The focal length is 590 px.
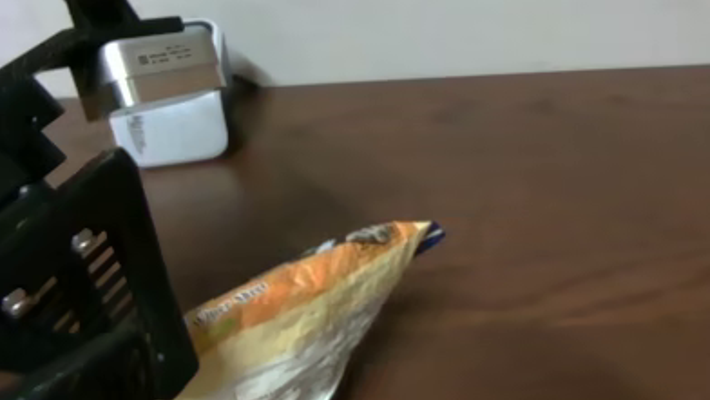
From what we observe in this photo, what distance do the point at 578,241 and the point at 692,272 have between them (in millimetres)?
68

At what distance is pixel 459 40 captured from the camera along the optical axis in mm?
570

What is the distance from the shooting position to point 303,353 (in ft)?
0.782

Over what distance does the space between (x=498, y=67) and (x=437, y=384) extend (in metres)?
0.385

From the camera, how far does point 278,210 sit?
0.433 meters

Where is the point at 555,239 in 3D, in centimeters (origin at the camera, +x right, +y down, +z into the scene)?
(12.7, 2.5, 36.1)

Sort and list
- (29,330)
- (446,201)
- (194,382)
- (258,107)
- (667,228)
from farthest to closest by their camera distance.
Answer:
(258,107), (446,201), (667,228), (194,382), (29,330)

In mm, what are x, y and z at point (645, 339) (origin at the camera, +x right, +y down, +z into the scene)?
(148, 71, 285)

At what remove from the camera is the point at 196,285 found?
1.243 ft

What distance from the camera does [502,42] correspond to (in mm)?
565

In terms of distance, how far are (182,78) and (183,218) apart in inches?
9.37

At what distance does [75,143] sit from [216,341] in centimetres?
40.2

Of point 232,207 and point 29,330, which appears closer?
point 29,330

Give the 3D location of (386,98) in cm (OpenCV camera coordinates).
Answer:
(3.2, -9.9, 57.0)

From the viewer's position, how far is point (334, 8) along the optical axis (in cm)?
56.8

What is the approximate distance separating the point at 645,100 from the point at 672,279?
0.796ft

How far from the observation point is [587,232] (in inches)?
14.19

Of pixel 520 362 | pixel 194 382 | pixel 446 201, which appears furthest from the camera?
pixel 446 201

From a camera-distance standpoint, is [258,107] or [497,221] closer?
[497,221]

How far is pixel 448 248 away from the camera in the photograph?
0.369 m

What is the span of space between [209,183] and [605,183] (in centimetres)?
30.1

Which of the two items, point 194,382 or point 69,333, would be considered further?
point 194,382

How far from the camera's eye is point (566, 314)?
0.308 meters
